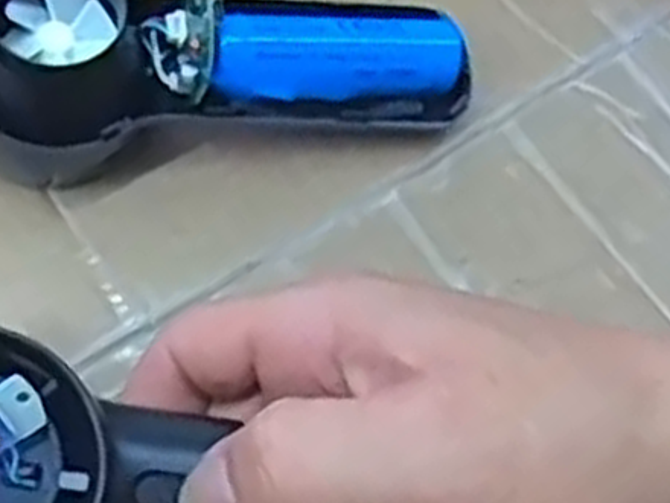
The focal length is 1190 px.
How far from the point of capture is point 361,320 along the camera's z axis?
0.259 meters

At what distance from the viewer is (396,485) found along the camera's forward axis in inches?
9.01

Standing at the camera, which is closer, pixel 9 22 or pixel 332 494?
pixel 332 494

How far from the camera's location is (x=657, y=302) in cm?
35.4

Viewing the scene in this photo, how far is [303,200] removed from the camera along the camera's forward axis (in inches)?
14.14

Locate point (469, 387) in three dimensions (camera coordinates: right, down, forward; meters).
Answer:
(0.026, 0.027, 0.238)

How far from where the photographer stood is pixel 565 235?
0.359 metres

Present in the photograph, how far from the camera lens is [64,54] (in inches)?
12.50

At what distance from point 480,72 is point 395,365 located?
0.498 ft

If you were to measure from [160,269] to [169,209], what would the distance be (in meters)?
0.019

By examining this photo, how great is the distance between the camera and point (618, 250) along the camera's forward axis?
1.176 ft

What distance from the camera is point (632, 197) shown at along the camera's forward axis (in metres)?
0.365

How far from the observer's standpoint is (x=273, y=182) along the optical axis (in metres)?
0.360

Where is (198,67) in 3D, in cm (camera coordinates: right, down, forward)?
(-3.8, -5.1, 32.8)

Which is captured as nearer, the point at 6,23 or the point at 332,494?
the point at 332,494

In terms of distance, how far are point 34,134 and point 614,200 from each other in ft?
0.559

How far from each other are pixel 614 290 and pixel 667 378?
0.325 feet

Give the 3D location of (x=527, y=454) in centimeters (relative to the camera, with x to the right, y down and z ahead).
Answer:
(3.6, 3.8, 23.2)

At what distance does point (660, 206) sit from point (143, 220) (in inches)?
5.97

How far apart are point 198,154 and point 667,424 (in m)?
0.166
